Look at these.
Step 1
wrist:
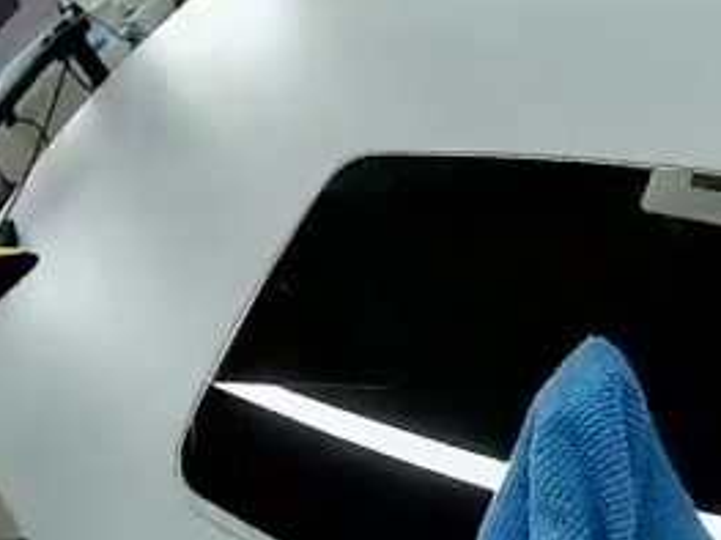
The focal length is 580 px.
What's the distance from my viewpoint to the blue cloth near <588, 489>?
0.092m

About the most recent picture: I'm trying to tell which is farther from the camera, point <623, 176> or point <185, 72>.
point <185, 72>

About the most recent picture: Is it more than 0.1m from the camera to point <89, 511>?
yes

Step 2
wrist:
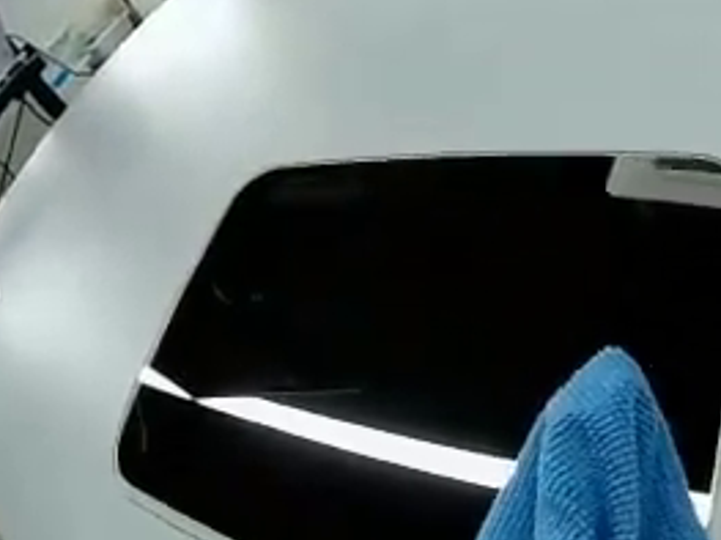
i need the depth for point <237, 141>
0.339m

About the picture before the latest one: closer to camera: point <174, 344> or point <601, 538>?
point <601, 538>

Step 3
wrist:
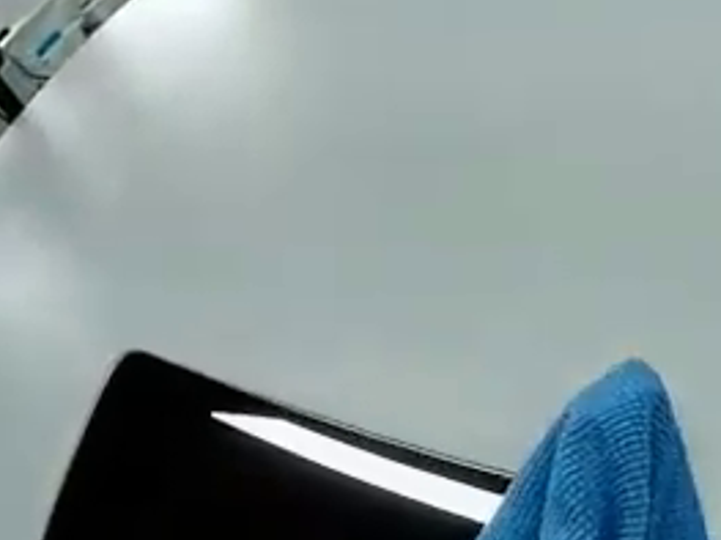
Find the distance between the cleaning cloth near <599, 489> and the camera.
0.091m

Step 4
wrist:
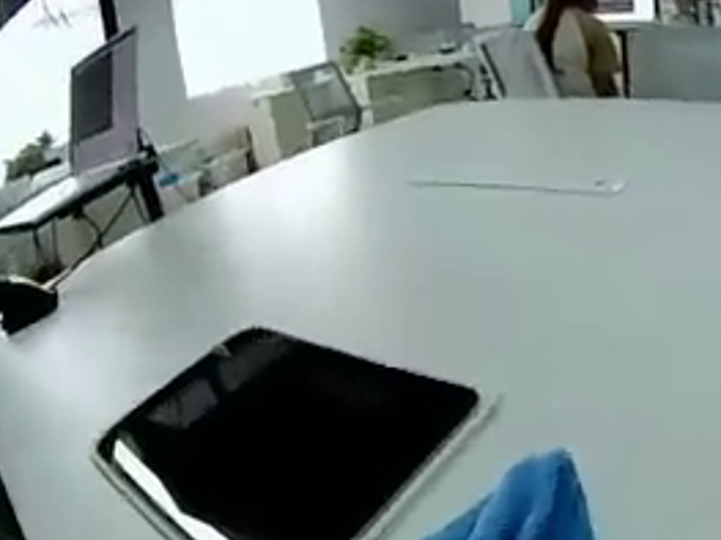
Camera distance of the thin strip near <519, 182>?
0.643m

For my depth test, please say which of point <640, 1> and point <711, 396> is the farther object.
point <640, 1>

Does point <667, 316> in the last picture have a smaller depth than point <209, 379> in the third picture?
no

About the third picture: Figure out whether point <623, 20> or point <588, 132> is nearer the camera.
point <588, 132>

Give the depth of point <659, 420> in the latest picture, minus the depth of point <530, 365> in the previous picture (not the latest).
0.076m

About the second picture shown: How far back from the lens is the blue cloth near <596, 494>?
0.090m

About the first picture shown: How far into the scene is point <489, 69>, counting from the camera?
0.272m

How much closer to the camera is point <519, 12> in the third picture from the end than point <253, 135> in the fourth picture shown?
4.734m

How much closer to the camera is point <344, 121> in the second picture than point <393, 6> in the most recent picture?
5.382m

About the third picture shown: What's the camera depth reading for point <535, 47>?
0.261m

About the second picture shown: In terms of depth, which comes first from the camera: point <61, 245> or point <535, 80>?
point <535, 80>

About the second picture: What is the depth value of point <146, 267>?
0.307m

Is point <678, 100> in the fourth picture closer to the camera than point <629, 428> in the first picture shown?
no

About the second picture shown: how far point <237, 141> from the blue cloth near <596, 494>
0.299m

